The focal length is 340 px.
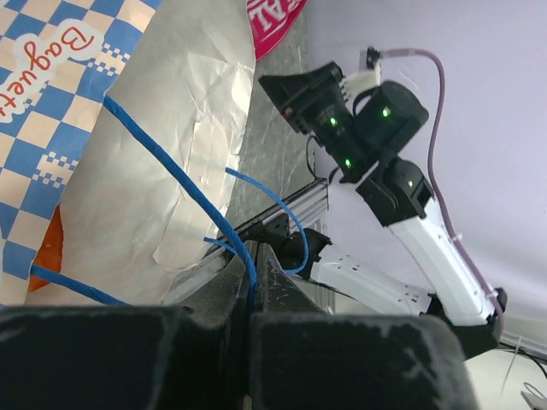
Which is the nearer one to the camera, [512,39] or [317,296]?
[512,39]

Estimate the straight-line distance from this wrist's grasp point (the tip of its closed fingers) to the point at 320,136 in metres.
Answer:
0.343

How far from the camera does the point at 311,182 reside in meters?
0.856

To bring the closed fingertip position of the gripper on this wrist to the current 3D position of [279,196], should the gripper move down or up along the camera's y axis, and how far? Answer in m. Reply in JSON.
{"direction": "up", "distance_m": 0.042}

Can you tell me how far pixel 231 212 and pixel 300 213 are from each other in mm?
240

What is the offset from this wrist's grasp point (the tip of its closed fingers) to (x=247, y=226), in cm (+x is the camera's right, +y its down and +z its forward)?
(-5.2, 2.0, 51.9)

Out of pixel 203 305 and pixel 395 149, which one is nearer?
pixel 203 305

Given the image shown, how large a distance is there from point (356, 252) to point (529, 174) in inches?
17.28

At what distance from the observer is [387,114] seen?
1.269 ft

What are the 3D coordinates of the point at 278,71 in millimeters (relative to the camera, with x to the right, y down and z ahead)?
(11, -269, 659)

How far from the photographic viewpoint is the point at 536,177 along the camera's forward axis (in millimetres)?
620

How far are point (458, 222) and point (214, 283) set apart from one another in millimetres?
777

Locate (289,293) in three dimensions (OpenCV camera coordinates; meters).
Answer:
(0.004, 0.023, 0.088)

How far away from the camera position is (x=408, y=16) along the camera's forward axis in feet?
2.084

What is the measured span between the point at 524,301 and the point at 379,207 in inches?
21.71

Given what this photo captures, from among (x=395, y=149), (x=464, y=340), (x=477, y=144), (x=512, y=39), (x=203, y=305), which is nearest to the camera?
(x=203, y=305)

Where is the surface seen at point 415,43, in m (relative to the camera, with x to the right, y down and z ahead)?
(0.279, -0.320, 0.646)

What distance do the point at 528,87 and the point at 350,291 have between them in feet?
1.536

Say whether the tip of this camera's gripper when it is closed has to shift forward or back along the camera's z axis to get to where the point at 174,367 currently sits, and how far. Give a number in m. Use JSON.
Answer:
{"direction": "back", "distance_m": 0.109}

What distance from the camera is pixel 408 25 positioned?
0.641 meters

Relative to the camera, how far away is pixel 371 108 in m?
0.398

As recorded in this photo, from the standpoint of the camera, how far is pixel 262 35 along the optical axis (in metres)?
0.479

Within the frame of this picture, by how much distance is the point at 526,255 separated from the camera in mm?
689

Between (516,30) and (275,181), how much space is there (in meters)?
0.495

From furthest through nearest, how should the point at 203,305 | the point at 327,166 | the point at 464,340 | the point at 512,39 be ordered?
1. the point at 327,166
2. the point at 512,39
3. the point at 464,340
4. the point at 203,305

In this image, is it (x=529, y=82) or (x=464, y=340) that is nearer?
(x=464, y=340)

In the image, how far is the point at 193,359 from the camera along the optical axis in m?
0.048
